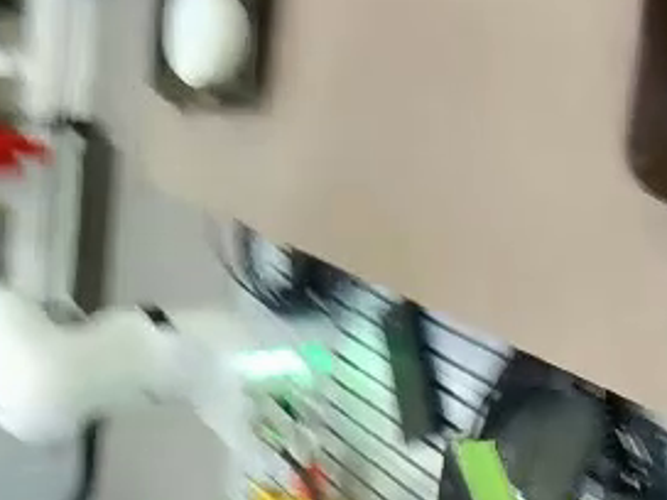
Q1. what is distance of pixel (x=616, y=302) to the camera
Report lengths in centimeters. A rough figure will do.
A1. 50 cm.

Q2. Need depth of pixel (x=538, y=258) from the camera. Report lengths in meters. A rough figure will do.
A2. 0.56 m.

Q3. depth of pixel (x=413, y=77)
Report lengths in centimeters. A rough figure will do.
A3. 67 cm.

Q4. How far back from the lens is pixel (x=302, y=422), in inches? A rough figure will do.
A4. 41 in.

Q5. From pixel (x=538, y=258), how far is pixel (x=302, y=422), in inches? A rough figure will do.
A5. 22 in.

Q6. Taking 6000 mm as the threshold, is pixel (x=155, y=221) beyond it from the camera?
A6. No.

